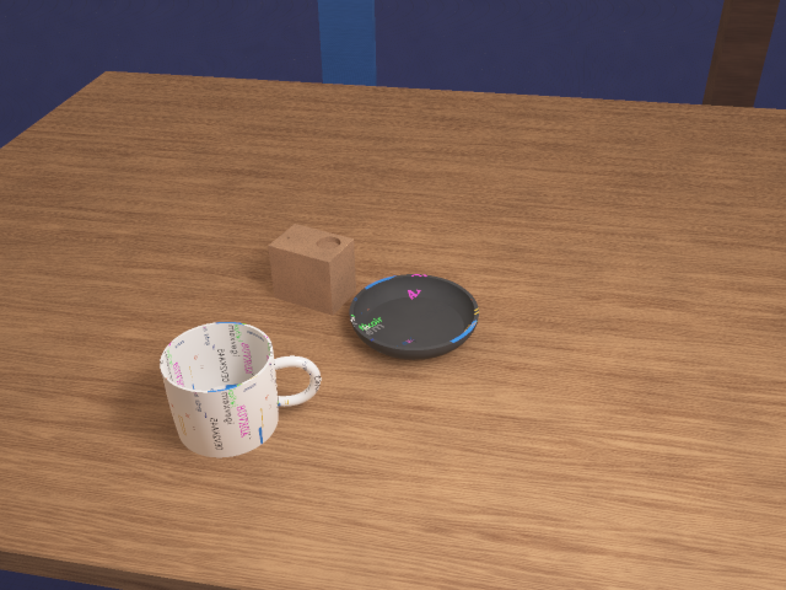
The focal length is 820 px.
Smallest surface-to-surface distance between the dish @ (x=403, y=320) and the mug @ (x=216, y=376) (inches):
3
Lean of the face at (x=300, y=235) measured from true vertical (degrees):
90
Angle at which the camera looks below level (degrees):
35
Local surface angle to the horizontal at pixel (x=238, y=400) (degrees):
90
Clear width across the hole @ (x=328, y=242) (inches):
1
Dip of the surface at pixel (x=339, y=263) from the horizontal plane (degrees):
89
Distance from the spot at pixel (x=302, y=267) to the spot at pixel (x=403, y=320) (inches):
5
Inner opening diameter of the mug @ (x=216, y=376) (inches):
4
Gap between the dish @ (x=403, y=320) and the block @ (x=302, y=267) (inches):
1
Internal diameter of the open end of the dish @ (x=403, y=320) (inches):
5
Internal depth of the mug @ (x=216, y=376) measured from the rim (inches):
3
